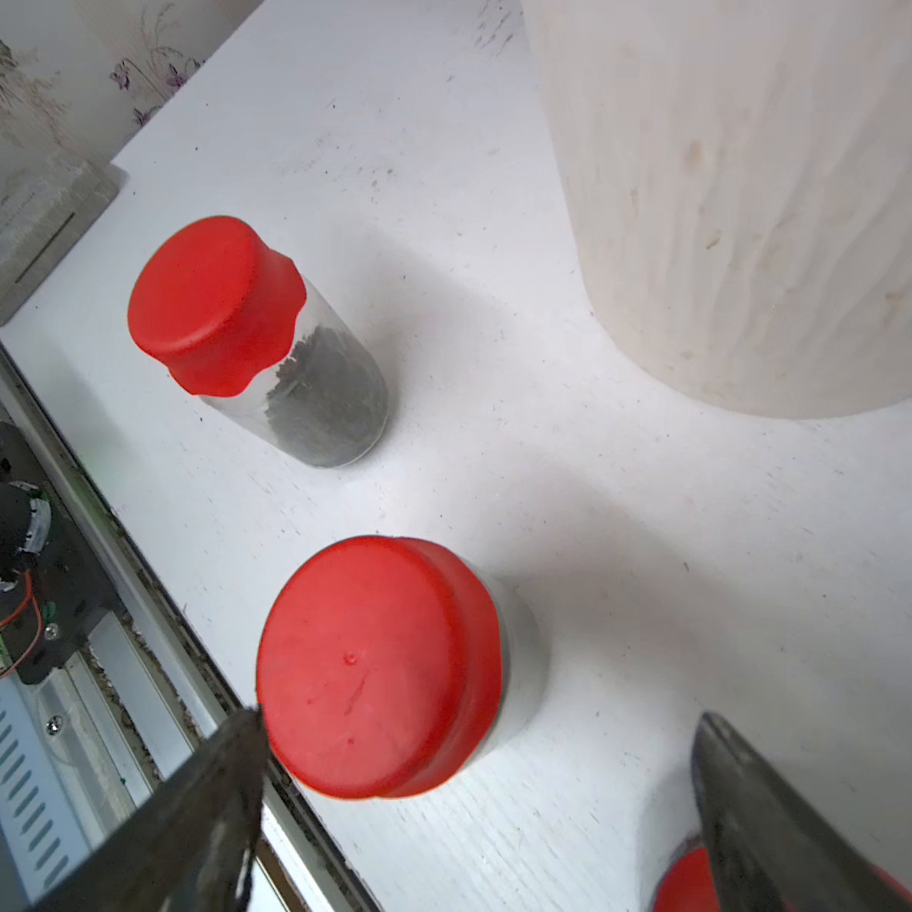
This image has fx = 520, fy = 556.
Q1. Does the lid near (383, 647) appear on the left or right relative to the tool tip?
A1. left

